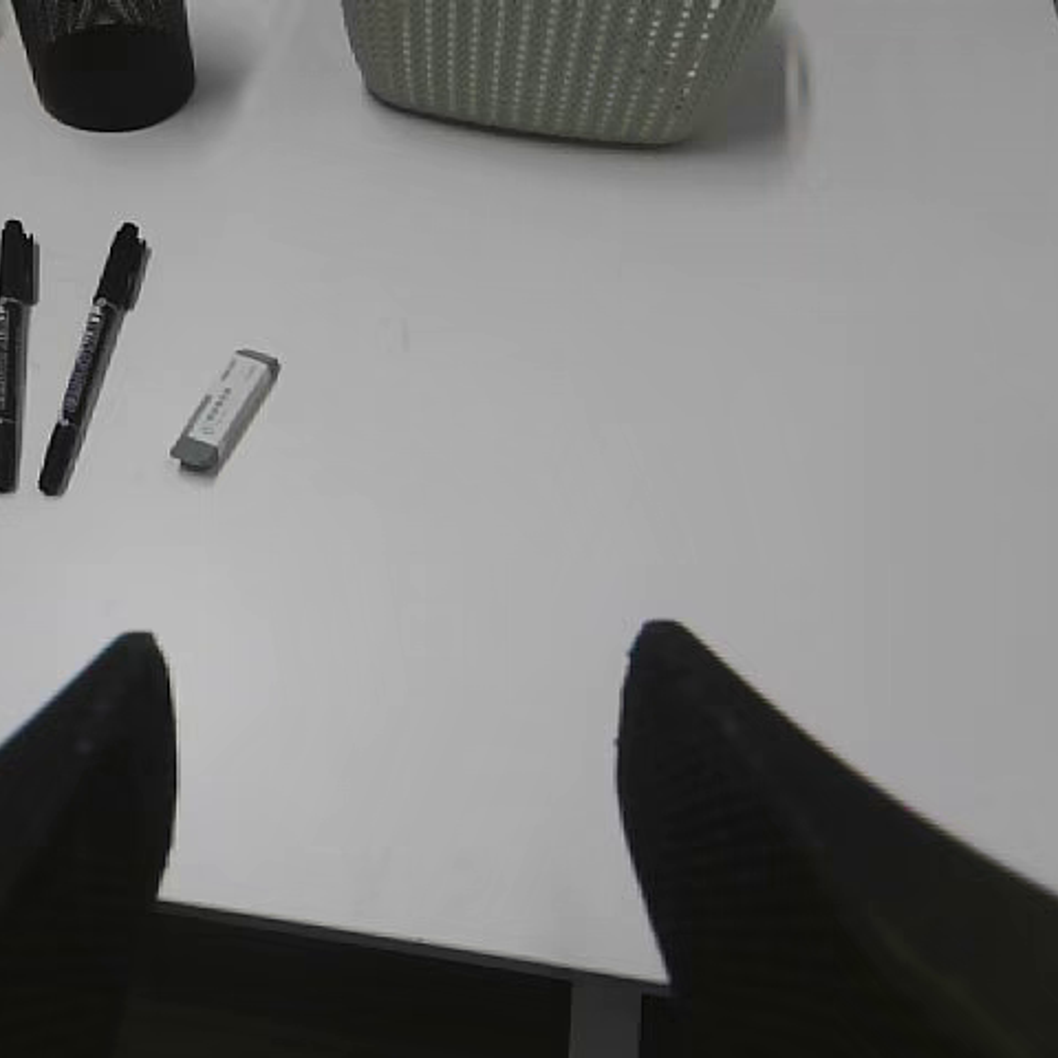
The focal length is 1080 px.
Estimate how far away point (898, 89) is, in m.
0.541
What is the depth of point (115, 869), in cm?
9.8
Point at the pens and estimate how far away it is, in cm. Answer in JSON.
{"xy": [5, 355], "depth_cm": 42.2}
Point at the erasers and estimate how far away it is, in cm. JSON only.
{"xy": [228, 411], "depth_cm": 40.5}
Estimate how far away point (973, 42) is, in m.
0.563
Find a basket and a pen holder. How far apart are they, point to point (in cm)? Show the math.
Basket: pixel (565, 54), depth ≈ 46.9 cm
Pen holder: pixel (106, 54), depth ≈ 48.3 cm
Gap across the image ≈ 20.1 cm
Depth gap = 48.3 - 46.9 = 1.4 cm
Straight-line distance = √(gap across the image² + depth gap²) = √(20.1² + 1.4²) = 20.1 cm
